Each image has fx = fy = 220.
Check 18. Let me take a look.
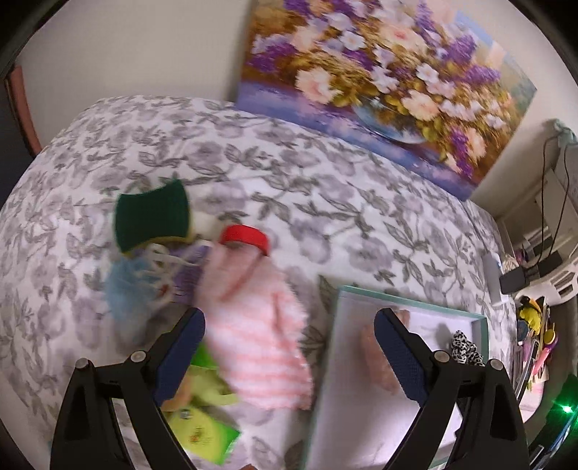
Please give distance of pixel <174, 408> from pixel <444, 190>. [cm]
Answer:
Approx. 62.5 cm
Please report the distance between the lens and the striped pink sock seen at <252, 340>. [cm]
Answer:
Approx. 15.3 cm
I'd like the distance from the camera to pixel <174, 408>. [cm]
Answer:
Approx. 13.0 cm
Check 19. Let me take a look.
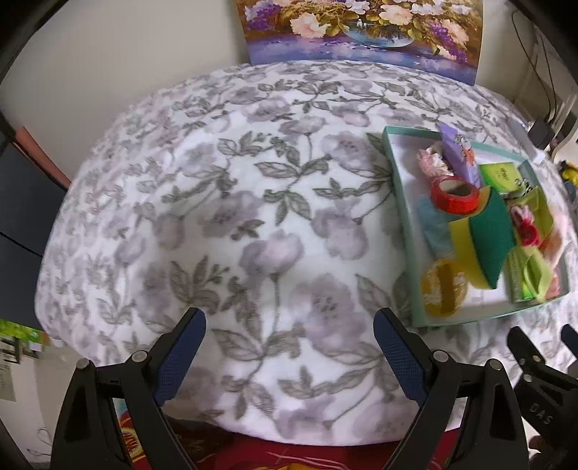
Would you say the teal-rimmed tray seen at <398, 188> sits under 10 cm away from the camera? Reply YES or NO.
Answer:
NO
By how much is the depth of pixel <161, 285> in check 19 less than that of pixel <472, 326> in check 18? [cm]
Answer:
4.1 cm
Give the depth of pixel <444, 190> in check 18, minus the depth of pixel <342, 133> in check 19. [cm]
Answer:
16.0 cm
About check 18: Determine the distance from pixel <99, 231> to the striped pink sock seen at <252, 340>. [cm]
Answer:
Approx. 25.6 cm
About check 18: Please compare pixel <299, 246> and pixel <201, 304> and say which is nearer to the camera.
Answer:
Pixel <201, 304>
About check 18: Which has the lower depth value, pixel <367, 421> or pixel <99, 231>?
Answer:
Pixel <367, 421>
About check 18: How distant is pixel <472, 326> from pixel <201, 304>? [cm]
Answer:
Approx. 41.4 cm
